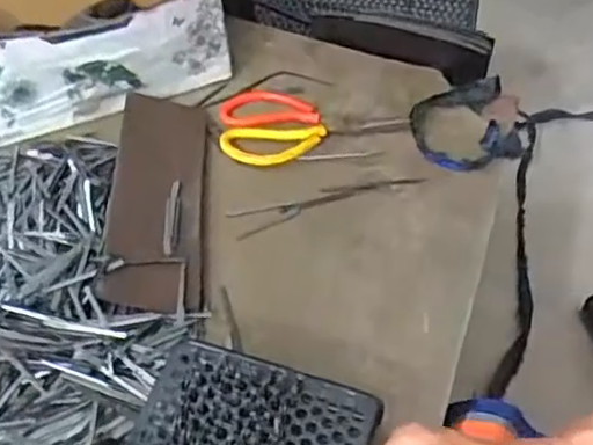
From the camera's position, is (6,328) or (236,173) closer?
(6,328)

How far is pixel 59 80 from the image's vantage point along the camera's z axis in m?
0.716

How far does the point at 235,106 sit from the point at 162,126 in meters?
0.082

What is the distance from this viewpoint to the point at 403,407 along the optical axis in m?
0.549

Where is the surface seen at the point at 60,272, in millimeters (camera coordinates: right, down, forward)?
(-198, 42, 588)

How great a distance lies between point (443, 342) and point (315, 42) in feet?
1.366

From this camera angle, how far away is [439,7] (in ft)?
3.557

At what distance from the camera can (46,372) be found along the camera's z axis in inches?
21.28

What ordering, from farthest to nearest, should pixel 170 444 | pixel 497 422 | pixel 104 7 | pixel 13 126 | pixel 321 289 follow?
pixel 104 7
pixel 13 126
pixel 321 289
pixel 497 422
pixel 170 444

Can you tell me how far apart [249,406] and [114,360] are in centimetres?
14.2

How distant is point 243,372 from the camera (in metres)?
0.469

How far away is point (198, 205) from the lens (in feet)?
2.166

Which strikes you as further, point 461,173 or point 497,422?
point 461,173

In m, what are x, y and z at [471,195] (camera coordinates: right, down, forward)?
(0.162, -0.024, 0.674)

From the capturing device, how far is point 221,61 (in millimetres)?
782

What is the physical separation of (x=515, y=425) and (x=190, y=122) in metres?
0.428

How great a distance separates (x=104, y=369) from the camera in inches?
21.12

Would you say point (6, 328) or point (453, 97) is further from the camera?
point (453, 97)

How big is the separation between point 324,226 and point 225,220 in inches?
3.71

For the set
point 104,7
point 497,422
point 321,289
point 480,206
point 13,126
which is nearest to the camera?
point 497,422

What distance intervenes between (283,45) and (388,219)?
0.298m

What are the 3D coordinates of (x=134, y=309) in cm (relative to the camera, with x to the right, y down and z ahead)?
(-13.2, 7.1, 57.3)

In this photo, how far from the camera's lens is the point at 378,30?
799mm
